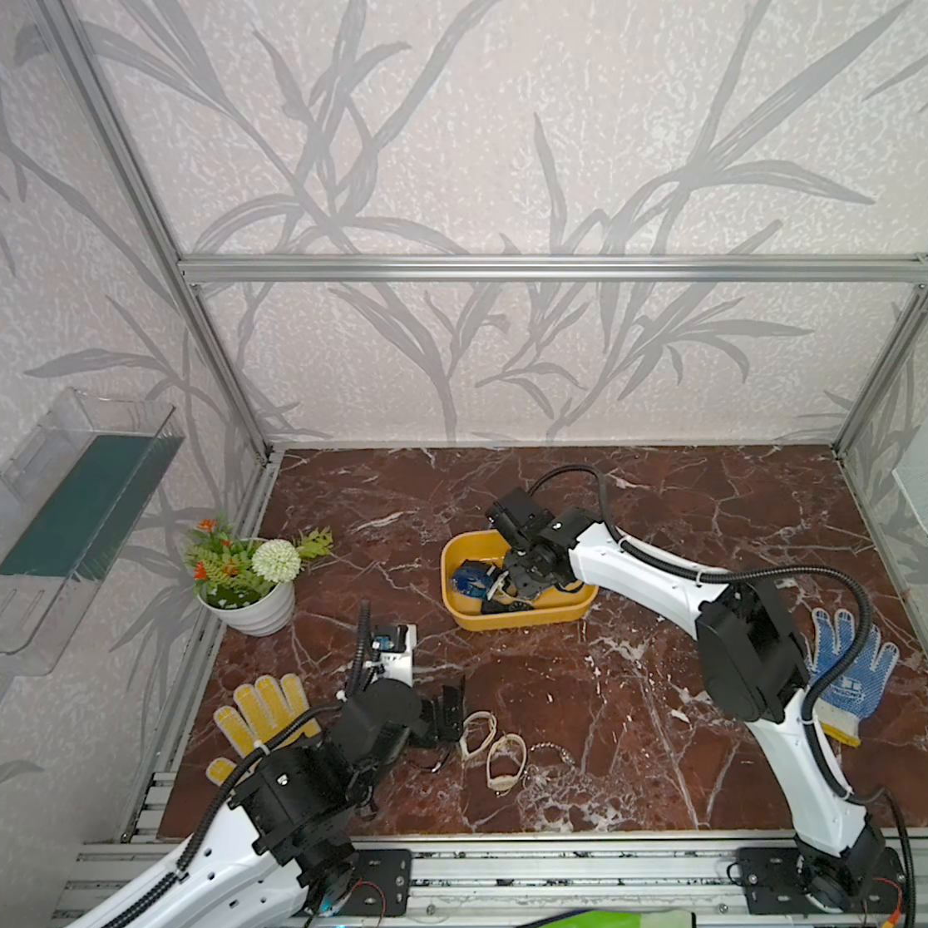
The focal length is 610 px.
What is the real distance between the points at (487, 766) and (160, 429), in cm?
60.0
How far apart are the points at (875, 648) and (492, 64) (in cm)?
99.3
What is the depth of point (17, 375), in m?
0.69
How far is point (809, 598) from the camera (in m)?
1.01
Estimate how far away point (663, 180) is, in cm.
88.9
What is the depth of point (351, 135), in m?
0.84
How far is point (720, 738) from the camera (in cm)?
86.6
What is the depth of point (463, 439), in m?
1.27
